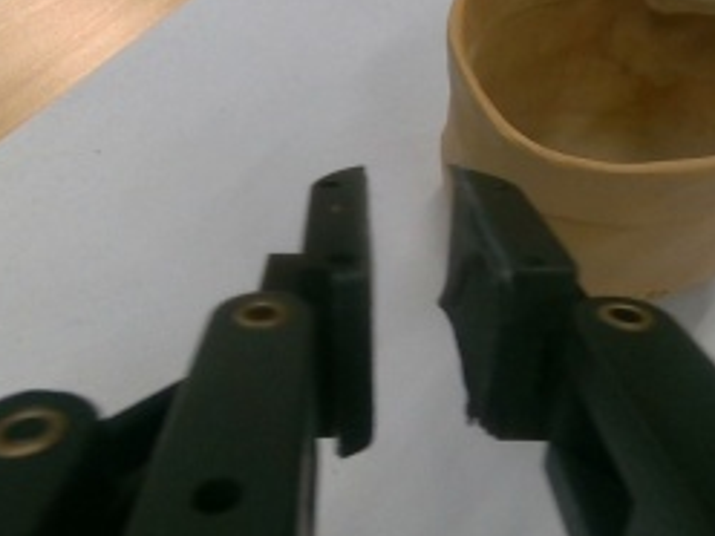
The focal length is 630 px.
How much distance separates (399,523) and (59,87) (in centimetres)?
22.0

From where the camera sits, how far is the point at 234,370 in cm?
7.0

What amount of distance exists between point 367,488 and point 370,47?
15.4cm

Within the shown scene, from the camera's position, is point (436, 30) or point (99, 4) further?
point (99, 4)

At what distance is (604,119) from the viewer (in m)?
0.193

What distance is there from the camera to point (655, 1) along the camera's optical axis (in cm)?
15.4

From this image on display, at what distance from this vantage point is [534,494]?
0.160 metres

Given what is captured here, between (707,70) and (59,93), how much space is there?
0.237m

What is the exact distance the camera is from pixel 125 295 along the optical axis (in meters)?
0.197

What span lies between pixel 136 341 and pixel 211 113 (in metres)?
0.086

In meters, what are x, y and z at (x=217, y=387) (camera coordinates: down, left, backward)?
(0.013, 0.015, -0.067)

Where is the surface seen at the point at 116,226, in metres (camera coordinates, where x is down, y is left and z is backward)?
(-0.014, 0.079, -0.208)

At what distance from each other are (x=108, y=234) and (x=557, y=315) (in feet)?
0.542

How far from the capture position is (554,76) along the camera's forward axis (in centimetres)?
18.3

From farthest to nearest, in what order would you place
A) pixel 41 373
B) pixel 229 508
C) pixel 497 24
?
1. pixel 41 373
2. pixel 497 24
3. pixel 229 508

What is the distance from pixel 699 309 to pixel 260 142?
0.485ft

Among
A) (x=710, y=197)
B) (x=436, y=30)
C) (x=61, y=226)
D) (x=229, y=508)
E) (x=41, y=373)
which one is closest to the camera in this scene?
(x=229, y=508)

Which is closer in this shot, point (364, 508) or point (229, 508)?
point (229, 508)

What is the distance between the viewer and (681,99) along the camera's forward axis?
176mm

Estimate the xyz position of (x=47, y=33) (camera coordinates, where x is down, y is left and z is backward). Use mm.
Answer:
(-103, 136, -277)

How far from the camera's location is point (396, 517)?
0.161 meters

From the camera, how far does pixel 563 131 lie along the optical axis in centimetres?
19.6

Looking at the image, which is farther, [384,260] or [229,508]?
[384,260]
